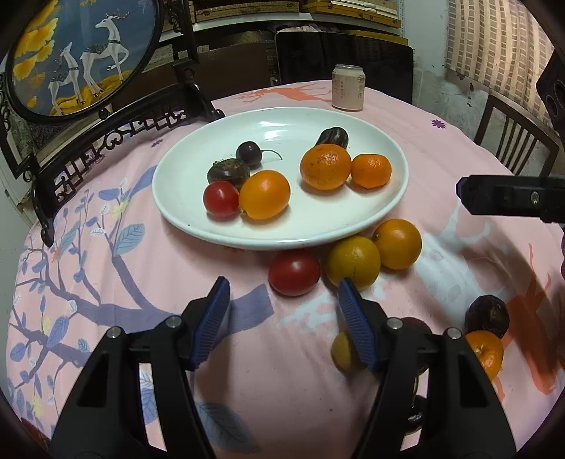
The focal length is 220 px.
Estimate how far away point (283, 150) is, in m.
0.253
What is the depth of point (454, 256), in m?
0.143
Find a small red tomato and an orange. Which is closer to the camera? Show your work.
Small red tomato: pixel (295, 271), depth ≈ 12.5 cm
Orange: pixel (326, 165), depth ≈ 17.0 cm
Compare the depths: 12.5 < 17.0
Closer to the camera: small red tomato
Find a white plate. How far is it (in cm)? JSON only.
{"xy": [320, 217], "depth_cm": 17.3}
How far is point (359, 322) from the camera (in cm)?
7.9
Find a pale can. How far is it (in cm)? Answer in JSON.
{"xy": [348, 78], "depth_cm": 31.5}
